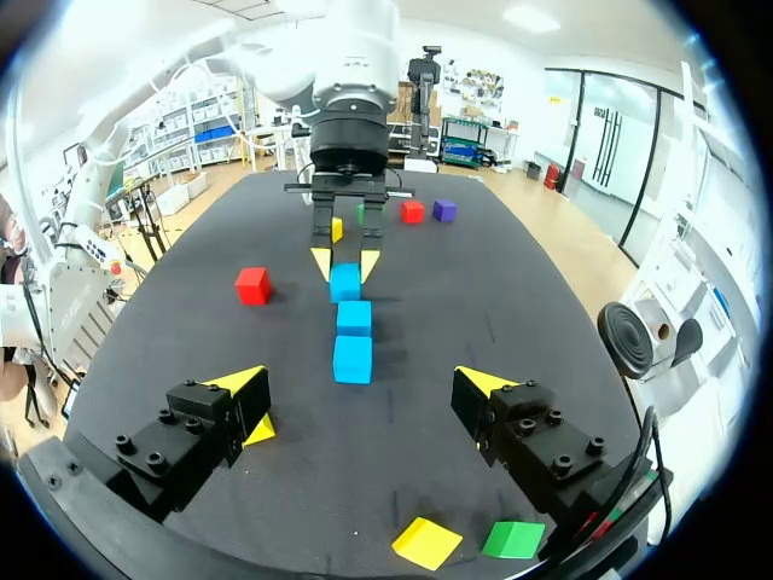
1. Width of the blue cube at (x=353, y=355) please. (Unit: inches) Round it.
1 inch.
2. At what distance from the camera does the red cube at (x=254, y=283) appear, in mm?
254 millimeters.
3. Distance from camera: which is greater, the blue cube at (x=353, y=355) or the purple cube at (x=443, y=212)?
The purple cube.
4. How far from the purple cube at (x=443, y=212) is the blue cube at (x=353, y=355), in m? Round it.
0.32 meters.
